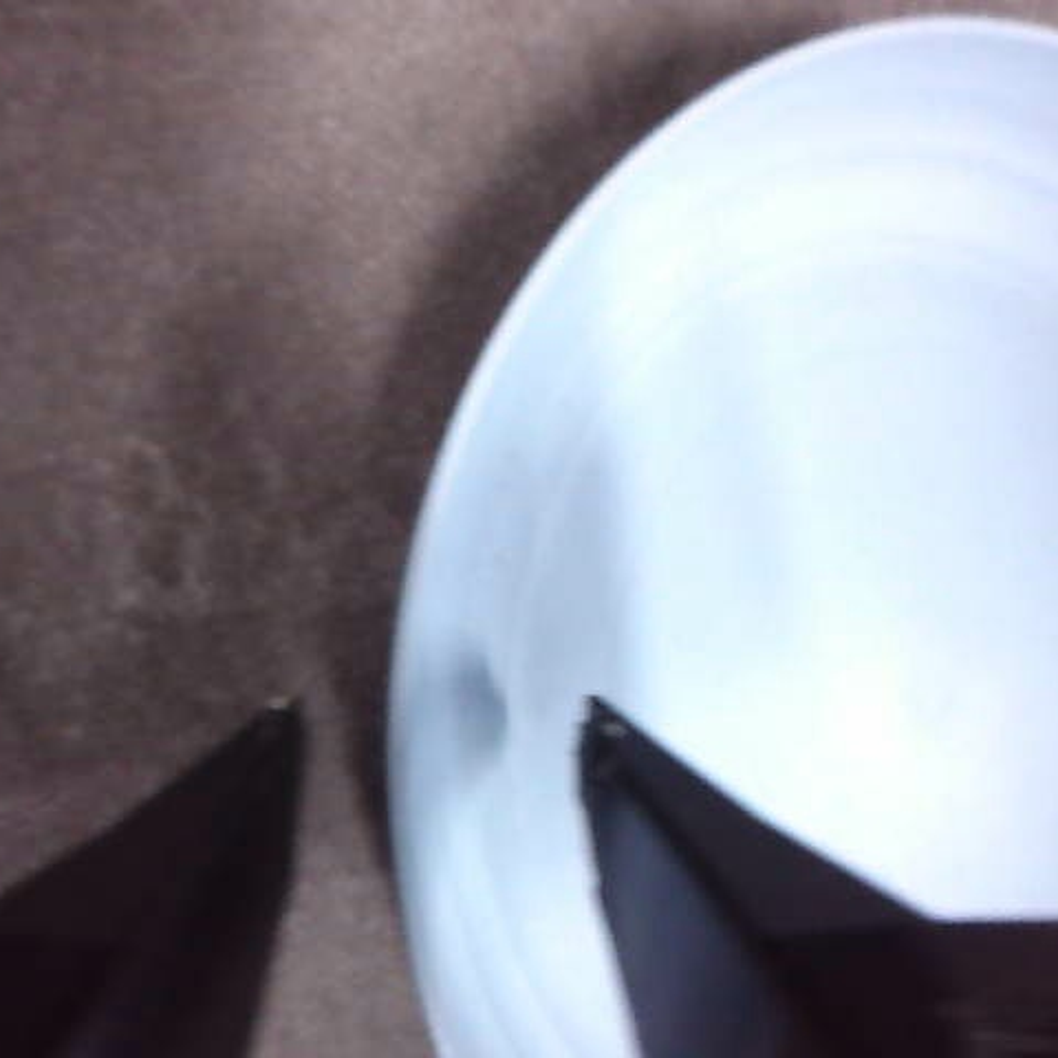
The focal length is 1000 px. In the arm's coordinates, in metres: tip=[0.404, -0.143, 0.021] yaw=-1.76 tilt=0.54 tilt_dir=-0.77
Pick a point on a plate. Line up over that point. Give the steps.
Plate: at (776, 508)
Going straight down, the gripper lands at: (439, 733)
Offset right in the image ≈ 0.059 m
Offset up in the image ≈ 0.032 m
Image right, in the arm's axes = (cos(yaw), sin(yaw)) = (cos(-1.76), sin(-1.76)) = (-0.188, -0.982)
Image up, in the arm's axes = (-sin(yaw), cos(yaw)) = (0.982, -0.188)
Move = offset right · image right + offset up · image up = 0.059 · (-0.188, -0.982) + 0.032 · (0.982, -0.188) = (0.020, -0.064) m
Target = tip + move = (0.404, -0.143) + (0.020, -0.064) = (0.424, -0.207) m
Distance to move = √(0.020² + (-0.064)²) = 0.067 m
Lined up to begin with (within 0.02 m)? 0.067 ≥ 0.02, so no
